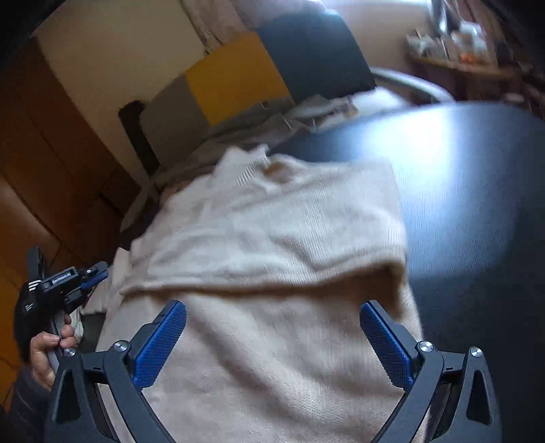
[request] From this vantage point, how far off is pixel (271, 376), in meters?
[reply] About 0.123 m
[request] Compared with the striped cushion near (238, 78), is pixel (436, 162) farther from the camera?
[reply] Nope
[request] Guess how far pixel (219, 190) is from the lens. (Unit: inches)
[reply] About 14.0 in
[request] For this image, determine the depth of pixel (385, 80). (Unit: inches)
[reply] About 20.1 in
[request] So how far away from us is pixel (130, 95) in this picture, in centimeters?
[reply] About 80.8 cm
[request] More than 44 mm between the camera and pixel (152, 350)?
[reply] Yep
